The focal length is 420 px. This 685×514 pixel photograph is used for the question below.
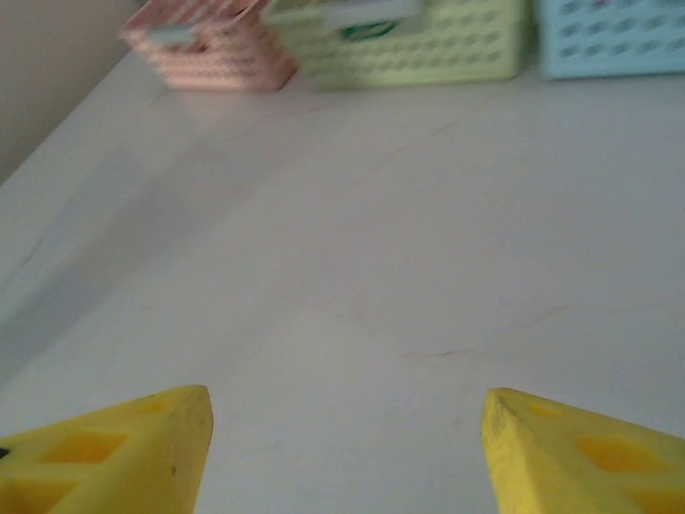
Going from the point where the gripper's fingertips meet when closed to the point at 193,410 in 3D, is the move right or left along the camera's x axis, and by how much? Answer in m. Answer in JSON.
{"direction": "left", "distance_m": 0.031}

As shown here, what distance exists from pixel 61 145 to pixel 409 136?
51.1cm

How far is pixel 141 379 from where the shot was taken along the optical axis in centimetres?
29.0

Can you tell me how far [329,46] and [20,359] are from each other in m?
0.367

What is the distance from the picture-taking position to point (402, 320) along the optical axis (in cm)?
24.2

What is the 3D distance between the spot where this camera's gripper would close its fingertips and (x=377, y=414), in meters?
0.134

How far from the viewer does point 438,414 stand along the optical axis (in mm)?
207

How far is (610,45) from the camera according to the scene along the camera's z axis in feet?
0.855

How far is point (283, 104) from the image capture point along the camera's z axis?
16.49 inches

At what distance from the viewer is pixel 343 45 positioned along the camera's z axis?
0.338 metres

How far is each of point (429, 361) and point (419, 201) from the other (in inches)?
4.41

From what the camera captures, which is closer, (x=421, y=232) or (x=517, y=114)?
(x=421, y=232)

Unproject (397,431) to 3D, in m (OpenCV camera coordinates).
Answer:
(0.029, 0.087, 0.210)

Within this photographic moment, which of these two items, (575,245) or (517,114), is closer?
(575,245)

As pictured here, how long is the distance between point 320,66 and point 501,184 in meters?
0.199

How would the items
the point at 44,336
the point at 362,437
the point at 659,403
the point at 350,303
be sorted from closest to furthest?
the point at 659,403
the point at 362,437
the point at 350,303
the point at 44,336

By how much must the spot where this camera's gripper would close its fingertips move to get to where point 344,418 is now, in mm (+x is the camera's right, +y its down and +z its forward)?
(1, 52, 129)

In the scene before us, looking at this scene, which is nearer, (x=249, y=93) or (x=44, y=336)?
(x=44, y=336)

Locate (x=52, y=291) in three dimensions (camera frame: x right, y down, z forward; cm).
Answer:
(-26.7, 3.2, 38.7)

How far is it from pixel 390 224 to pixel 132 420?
0.746 feet

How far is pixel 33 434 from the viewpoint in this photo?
70 millimetres

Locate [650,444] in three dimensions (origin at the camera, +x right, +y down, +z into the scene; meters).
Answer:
(0.050, 0.030, 0.067)

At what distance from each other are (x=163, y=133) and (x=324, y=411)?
0.391 metres

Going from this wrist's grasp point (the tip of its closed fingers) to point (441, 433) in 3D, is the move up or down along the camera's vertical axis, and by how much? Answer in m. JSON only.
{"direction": "down", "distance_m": 0.051}

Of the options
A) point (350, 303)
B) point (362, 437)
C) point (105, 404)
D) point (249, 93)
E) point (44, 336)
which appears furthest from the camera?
point (249, 93)

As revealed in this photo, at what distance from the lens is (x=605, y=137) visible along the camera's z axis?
0.259 meters

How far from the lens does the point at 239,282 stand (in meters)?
0.306
